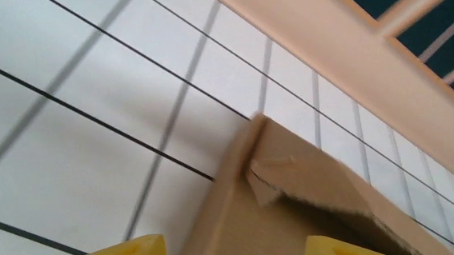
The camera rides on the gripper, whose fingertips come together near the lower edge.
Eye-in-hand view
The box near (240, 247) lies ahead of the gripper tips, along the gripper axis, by 0.092 m.
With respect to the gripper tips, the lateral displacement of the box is 0.005 m right.
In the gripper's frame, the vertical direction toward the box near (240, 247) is down.
